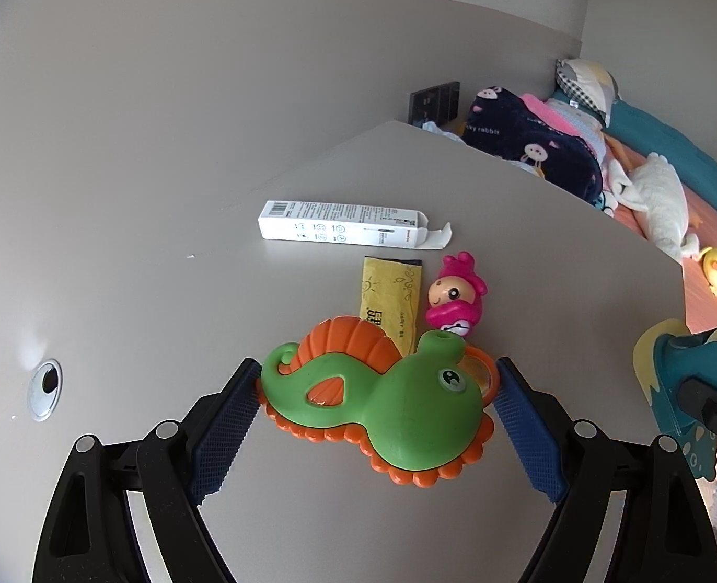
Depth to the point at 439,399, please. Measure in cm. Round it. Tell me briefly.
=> 8 centimeters or so.
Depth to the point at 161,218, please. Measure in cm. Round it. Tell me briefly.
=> 27 centimeters or so.
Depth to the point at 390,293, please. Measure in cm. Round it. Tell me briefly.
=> 23 centimeters or so.
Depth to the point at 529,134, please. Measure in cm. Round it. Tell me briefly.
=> 49 centimeters or so.
